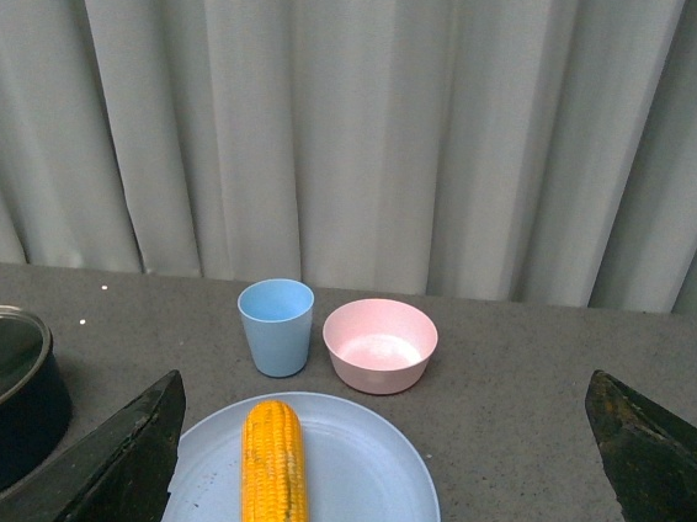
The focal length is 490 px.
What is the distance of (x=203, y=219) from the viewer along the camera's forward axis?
0.657 metres

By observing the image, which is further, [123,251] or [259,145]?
[123,251]

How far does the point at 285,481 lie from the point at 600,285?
20.44 inches

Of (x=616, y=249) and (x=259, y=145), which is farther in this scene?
(x=616, y=249)

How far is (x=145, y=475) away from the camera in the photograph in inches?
3.18

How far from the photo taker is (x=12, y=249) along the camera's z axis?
70.7cm

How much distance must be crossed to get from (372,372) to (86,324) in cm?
36.4

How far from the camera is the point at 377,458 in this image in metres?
0.412

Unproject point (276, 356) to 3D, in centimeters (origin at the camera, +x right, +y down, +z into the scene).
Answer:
(-7.3, 9.7, 49.4)

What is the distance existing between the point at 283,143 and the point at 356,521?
403 millimetres

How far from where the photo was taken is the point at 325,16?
0.516 meters

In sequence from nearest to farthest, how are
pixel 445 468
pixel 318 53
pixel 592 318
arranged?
pixel 445 468, pixel 318 53, pixel 592 318

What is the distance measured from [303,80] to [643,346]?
49.8 cm

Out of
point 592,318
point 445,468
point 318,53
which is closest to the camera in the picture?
point 445,468

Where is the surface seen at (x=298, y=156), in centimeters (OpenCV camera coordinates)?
(-6.1, -12.7, 60.1)

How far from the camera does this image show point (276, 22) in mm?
514

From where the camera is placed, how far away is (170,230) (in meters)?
0.651

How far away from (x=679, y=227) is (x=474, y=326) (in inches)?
10.45

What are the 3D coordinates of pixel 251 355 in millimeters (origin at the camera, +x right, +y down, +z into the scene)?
(-103, 100, 517)

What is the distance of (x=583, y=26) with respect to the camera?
20.71 inches

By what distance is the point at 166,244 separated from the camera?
664 mm

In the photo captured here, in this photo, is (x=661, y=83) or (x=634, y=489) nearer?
(x=634, y=489)

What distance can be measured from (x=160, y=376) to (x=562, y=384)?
0.424 m
